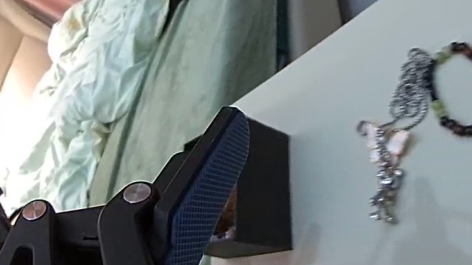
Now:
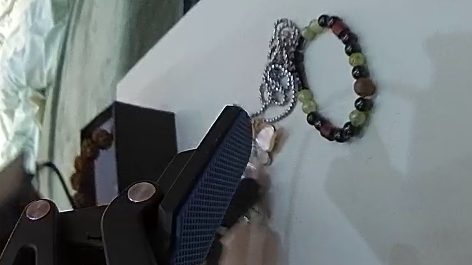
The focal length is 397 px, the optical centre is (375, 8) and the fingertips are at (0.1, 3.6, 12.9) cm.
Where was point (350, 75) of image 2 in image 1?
out of view
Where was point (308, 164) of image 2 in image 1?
[431, 163]
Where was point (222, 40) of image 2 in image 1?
[350, 70]
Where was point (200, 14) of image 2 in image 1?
[323, 51]
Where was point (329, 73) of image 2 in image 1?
[458, 87]
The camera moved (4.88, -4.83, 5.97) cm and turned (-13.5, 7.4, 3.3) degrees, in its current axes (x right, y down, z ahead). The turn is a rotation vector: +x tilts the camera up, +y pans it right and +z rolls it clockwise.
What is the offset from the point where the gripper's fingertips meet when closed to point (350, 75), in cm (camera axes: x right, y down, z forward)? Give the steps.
Same point in image 1: out of view, so can't triangulate
Estimated depth ≈ 20.5 cm
Right of the camera = (x - centre x) × depth / focal length = (350 - 375) × 20.5 / 397 = -1.3 cm
Down from the camera = (y - centre y) × depth / focal length = (75 - 8) × 20.5 / 397 = 3.5 cm
Offset = (right, down, depth) - fingertips = (-1.3, 3.5, 20.5) - (0.1, 3.6, 12.9) = (-1.4, -0.1, 7.6) cm
If I closed now, would that point be between the fingertips? no
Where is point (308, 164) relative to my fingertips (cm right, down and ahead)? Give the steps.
Same point in image 1: (431, 163)
Lens distortion: significant, but it mostly cancels in the depth
Corrected for the turn = (431, 163) rotated by (13.5, -7.4, -3.3) degrees = (383, 60)
Shift in y = 60 - 164 = -104 px
Pixels from centre = 60 - 8 = 52 px
Depth = (focal length × move down - pixels from centre × move ahead) / shift = (397 × (-4.83) - 52 × 5.97) / (-104) = (-1917.51 - 310.44) / (-104) = -2227.95 / (-104) = 21.4 cm
Right of the camera ≈ -3.8 cm
Down from the camera ≈ 9.0 cm
Offset = (right, down, depth) - fingertips = (-3.8, 9.0, 21.4) - (0.1, 3.6, 12.9) = (-3.9, 5.4, 8.5) cm
If I closed now, would that point be between the fingertips? no
